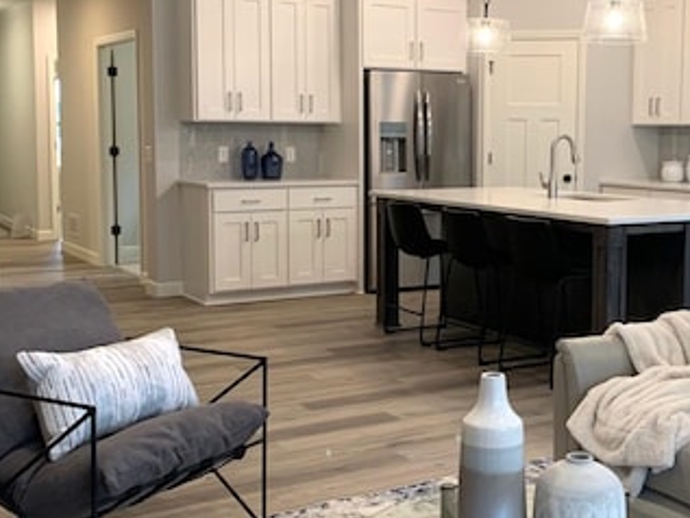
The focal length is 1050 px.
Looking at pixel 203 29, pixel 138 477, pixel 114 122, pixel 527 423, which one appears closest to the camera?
pixel 138 477

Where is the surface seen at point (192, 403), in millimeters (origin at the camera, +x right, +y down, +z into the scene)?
(-483, 463, 3423)

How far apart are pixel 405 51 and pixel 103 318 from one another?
5.11 metres

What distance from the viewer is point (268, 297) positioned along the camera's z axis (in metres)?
7.98

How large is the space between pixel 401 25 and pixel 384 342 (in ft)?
9.60

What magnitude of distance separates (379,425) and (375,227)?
2955 mm

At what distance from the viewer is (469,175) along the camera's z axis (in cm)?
838

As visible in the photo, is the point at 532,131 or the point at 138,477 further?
the point at 532,131

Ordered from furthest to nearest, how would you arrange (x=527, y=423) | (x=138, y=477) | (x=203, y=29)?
(x=203, y=29)
(x=527, y=423)
(x=138, y=477)

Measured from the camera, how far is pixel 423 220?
637 cm

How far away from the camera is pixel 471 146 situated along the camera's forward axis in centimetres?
838

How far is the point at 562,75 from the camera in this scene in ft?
26.8

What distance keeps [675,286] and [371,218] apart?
10.9ft

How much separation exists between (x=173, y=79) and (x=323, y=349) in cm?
287

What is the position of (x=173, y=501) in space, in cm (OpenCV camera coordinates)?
(-60, 85, 377)

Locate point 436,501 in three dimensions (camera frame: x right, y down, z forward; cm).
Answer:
(22, 59, 253)

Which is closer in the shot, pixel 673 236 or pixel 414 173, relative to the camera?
pixel 673 236

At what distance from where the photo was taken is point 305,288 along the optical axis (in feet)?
26.6

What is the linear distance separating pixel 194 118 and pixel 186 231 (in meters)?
0.88

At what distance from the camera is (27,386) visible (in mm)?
3175

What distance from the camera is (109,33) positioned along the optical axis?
8.98 metres

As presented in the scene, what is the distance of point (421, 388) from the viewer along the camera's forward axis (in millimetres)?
5222

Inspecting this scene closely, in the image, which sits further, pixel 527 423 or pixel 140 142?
pixel 140 142
